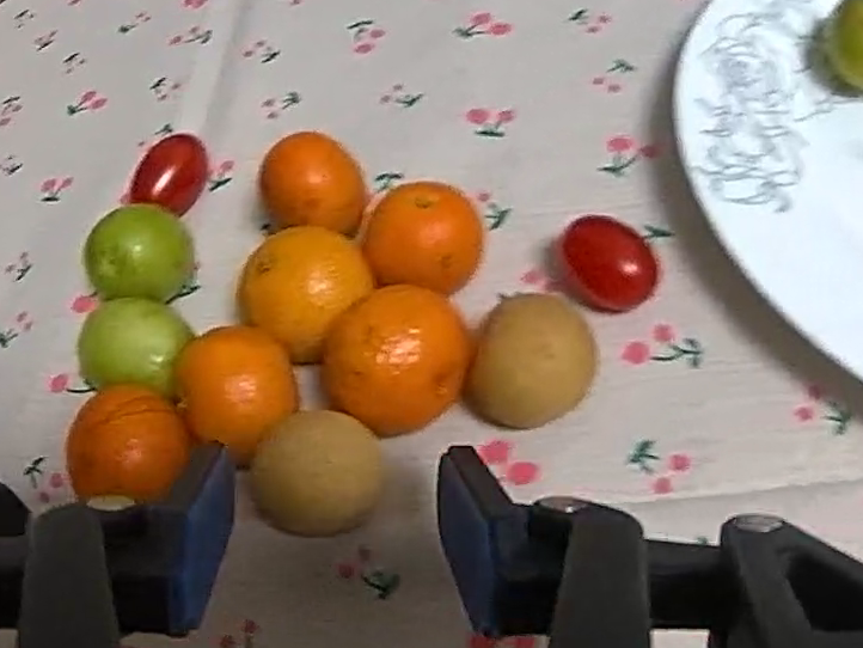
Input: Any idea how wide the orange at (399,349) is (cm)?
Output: 3.1
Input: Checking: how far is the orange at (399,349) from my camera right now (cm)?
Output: 18.8
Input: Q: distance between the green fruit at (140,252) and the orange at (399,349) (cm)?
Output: 8.2
